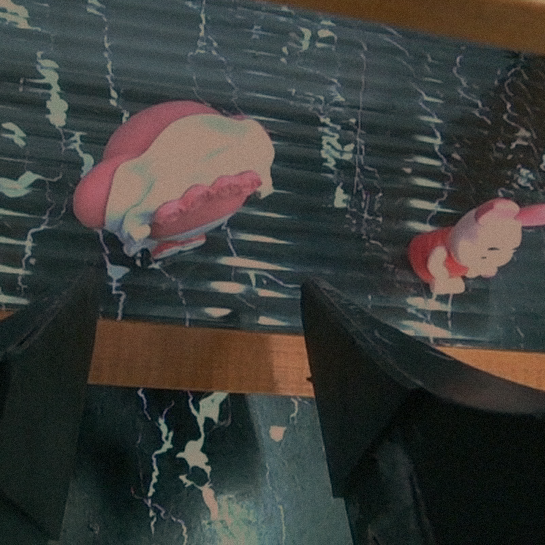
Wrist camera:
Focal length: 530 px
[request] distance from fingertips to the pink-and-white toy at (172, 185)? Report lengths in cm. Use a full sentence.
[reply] From the fingertips, the distance to the pink-and-white toy at (172, 185) comes to 3.5 centimetres.
